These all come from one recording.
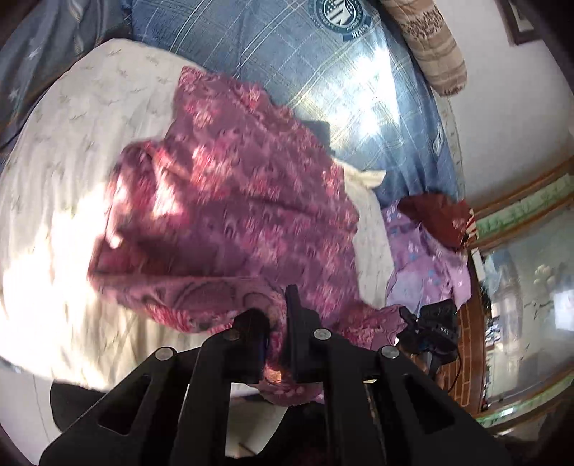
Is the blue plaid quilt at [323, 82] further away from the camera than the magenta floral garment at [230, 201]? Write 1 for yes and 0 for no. 1
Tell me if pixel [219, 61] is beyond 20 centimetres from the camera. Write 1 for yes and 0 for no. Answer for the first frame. 1
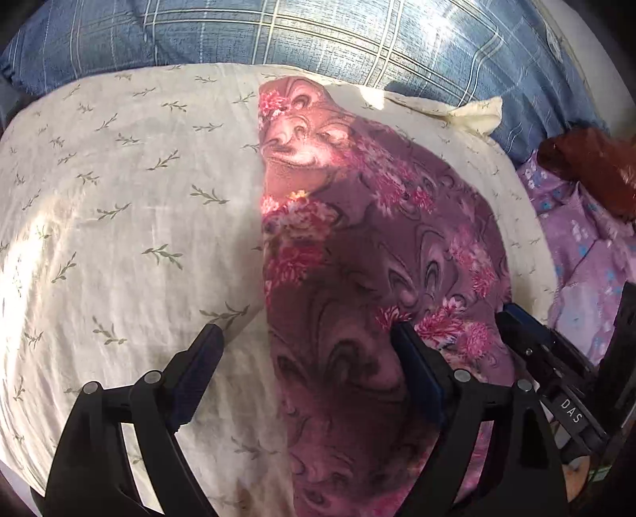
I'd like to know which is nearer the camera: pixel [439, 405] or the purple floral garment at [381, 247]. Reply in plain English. From the camera's viewpoint, the closer of pixel [439, 405] and the purple floral garment at [381, 247] is pixel [439, 405].
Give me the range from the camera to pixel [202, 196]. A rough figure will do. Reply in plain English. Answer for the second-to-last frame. The range from the camera to pixel [202, 196] is 23 centimetres.
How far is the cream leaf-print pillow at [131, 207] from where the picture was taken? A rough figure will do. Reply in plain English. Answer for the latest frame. Relative to the camera, the cream leaf-print pillow at [131, 207] sits at a depth of 12 centimetres.
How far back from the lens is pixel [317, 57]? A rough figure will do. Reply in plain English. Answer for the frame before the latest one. Pixel [317, 57] appears at a camera distance of 36 centimetres.
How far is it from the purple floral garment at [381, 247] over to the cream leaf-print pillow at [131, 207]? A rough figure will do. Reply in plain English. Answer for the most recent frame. Between the purple floral garment at [381, 247] and the cream leaf-print pillow at [131, 207], the distance is 15 centimetres.
